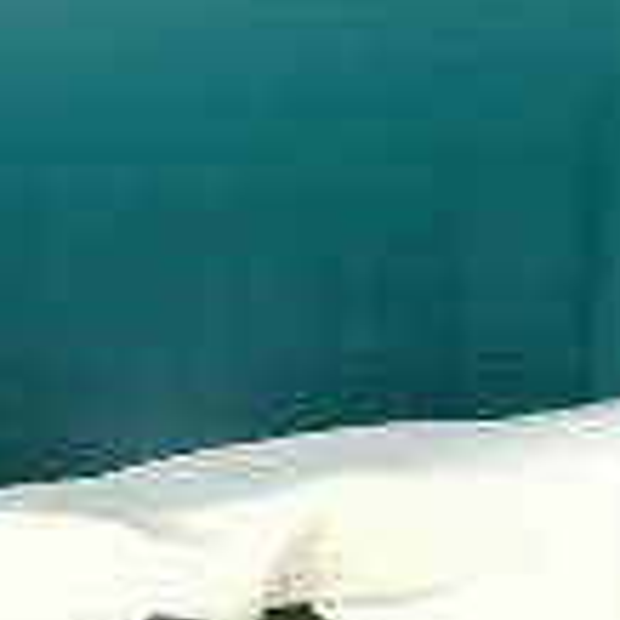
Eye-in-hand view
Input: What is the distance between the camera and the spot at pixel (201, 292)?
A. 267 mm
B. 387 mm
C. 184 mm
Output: B
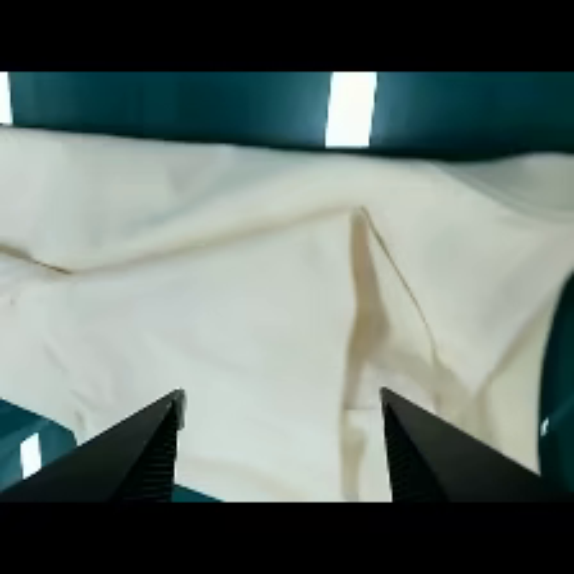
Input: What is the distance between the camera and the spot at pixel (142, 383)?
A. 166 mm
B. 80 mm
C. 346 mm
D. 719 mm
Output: C
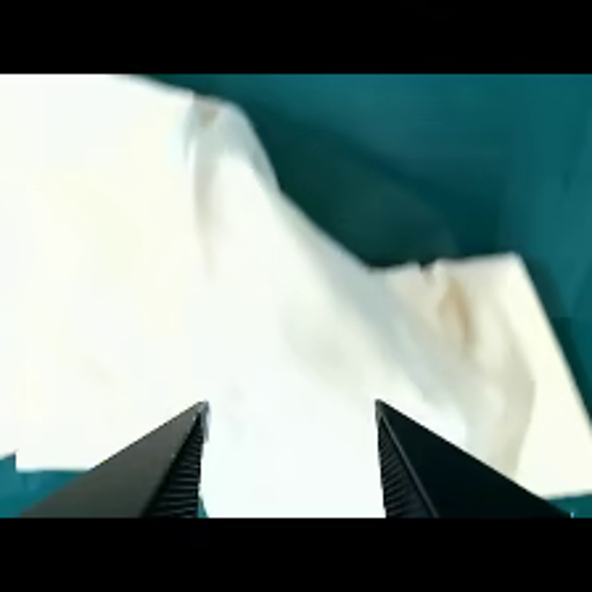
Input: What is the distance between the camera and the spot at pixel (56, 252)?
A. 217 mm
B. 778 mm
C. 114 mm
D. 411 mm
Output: D
